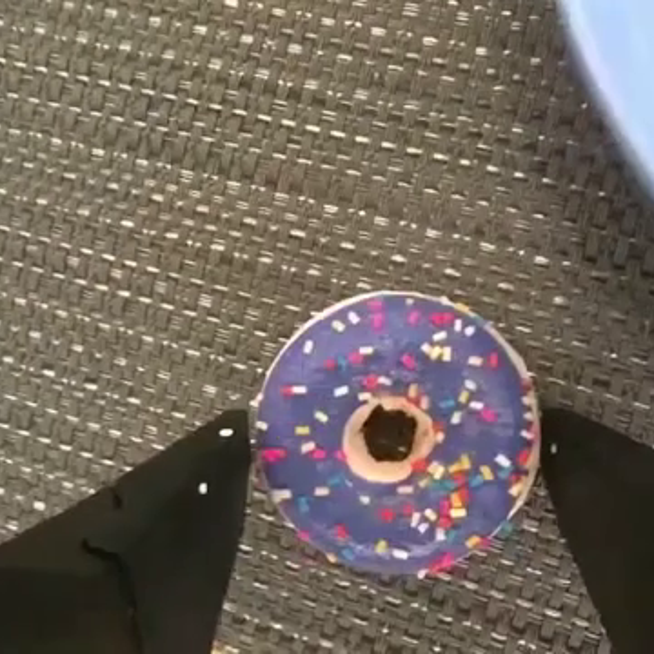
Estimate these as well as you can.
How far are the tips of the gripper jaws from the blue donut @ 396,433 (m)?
About 0.011m from the blue donut @ 396,433.
